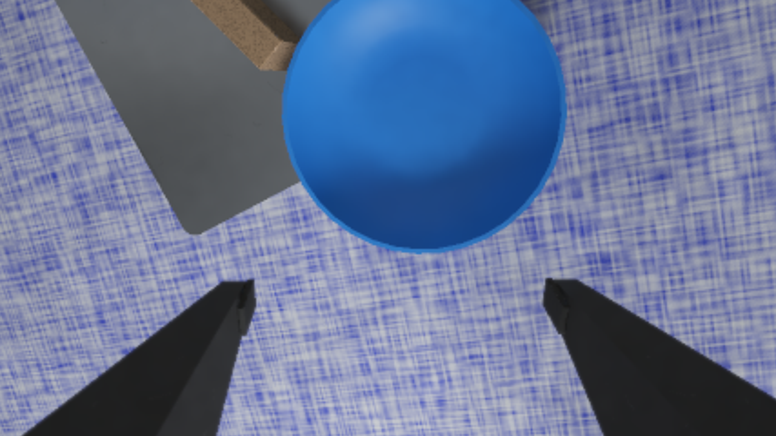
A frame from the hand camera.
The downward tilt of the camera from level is 73 degrees.
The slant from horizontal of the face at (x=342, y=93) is 25 degrees.
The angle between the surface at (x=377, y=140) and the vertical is 90 degrees.
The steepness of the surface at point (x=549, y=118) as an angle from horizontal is 51 degrees.
